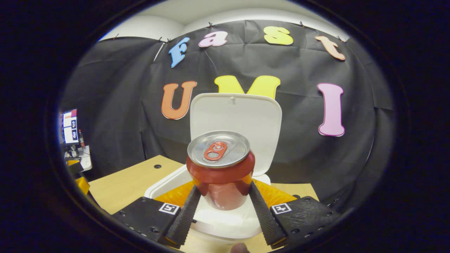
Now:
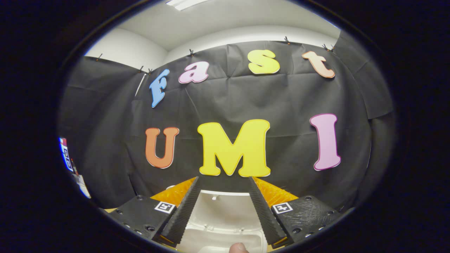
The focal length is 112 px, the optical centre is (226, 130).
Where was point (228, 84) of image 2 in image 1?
[245, 48]
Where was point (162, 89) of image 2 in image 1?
[182, 52]
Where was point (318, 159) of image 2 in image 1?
[323, 122]
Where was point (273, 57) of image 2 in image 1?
[287, 33]
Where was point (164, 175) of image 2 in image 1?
[176, 126]
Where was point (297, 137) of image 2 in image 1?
[305, 97]
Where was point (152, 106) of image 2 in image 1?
[172, 66]
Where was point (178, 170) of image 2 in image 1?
hidden
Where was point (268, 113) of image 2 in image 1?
[280, 73]
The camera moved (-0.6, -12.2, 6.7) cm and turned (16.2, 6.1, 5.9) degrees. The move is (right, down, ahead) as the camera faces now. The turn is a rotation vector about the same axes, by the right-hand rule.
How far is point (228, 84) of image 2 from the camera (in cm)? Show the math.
Same point in image 1: (245, 48)
Lens distortion: too large to triangulate
Depth ≈ 58.0 cm
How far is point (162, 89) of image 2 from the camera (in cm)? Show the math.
Same point in image 1: (182, 52)
Lens distortion: too large to triangulate
Depth ≈ 71.1 cm
